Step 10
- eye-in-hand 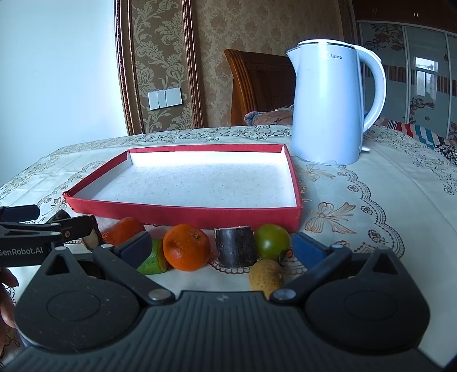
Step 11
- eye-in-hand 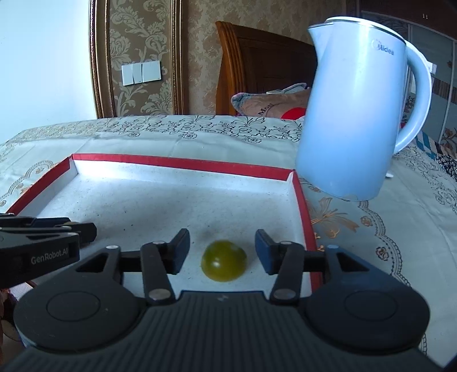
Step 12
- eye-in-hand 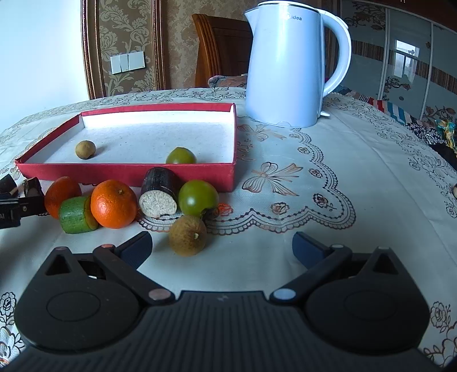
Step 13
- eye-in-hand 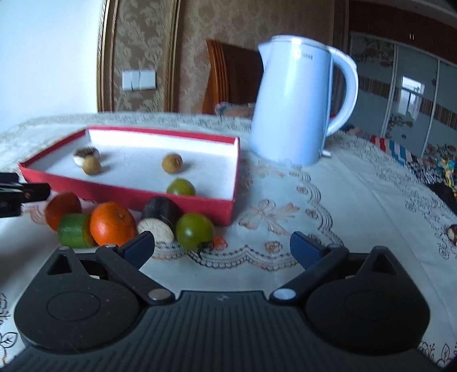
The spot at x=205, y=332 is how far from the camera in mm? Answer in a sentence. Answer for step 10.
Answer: The spot at x=205, y=332 sits 41 mm from the camera.
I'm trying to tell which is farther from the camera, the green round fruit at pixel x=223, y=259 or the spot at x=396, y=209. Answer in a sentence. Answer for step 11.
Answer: In terms of distance to the camera, between the green round fruit at pixel x=223, y=259 and the spot at x=396, y=209 the larger belongs to the spot at x=396, y=209.
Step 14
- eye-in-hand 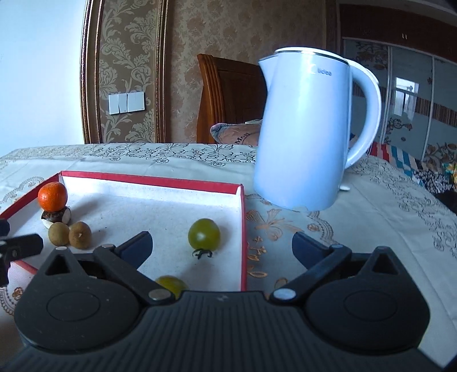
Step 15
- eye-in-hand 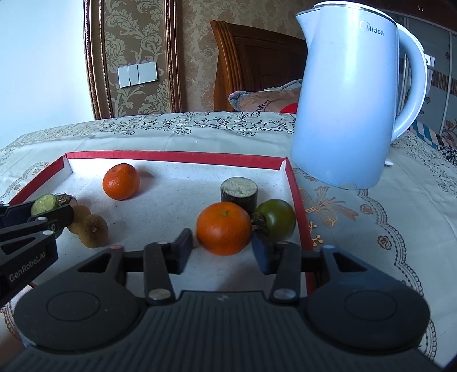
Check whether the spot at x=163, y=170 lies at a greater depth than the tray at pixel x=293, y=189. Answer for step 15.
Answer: yes
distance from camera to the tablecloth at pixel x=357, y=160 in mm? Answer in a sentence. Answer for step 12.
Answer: Looking through the camera, the tablecloth at pixel x=357, y=160 is about 268 mm away.
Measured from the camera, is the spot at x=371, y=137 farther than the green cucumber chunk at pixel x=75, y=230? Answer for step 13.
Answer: yes
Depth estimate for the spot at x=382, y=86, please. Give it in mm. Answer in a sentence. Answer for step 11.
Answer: Measured from the camera, the spot at x=382, y=86 is 179 mm away.
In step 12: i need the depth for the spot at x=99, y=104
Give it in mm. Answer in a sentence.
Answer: From the lens, the spot at x=99, y=104 is about 534 mm away.
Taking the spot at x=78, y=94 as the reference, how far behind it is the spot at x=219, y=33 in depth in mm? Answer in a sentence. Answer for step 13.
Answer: With the spot at x=78, y=94 set to zero depth, the spot at x=219, y=33 sits at 347 mm.
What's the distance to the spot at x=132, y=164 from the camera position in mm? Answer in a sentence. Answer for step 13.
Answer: Measured from the camera, the spot at x=132, y=164 is 312 mm away.
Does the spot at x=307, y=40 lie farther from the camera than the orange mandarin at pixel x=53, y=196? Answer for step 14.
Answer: yes
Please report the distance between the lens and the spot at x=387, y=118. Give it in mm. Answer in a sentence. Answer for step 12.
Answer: The estimated depth of the spot at x=387, y=118 from the camera is 485 mm.
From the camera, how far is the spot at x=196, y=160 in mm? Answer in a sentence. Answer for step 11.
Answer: The camera sees the spot at x=196, y=160 at a depth of 253 mm.
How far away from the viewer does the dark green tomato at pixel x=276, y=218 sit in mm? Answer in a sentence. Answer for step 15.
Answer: The camera is separated from the dark green tomato at pixel x=276, y=218 by 160 mm.
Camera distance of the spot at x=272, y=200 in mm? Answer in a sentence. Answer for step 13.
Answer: Relative to the camera, the spot at x=272, y=200 sits at a depth of 265 mm.
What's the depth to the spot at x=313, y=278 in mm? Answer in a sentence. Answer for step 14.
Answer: In camera coordinates, the spot at x=313, y=278 has a depth of 63 mm.
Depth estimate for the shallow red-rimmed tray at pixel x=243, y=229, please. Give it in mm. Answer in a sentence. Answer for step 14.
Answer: The camera is separated from the shallow red-rimmed tray at pixel x=243, y=229 by 213 mm.
